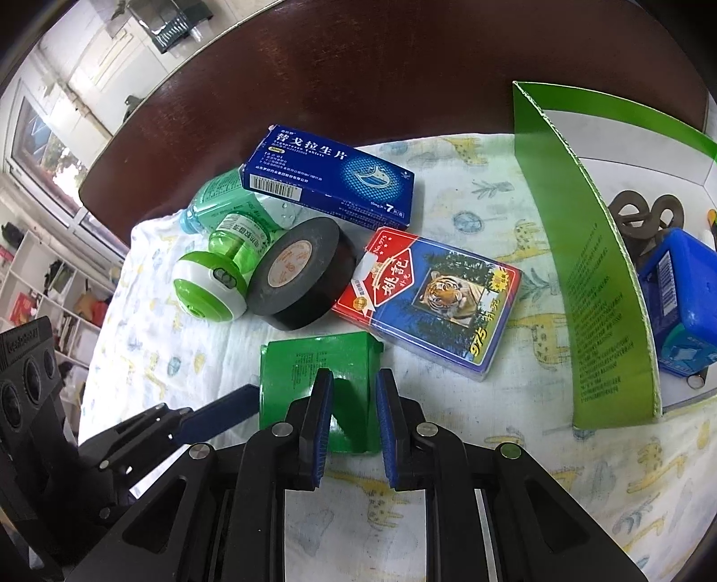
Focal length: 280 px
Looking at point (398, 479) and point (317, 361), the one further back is point (317, 361).
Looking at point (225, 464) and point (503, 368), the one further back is point (503, 368).
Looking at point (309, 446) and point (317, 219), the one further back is point (317, 219).
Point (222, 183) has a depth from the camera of 18 cm.
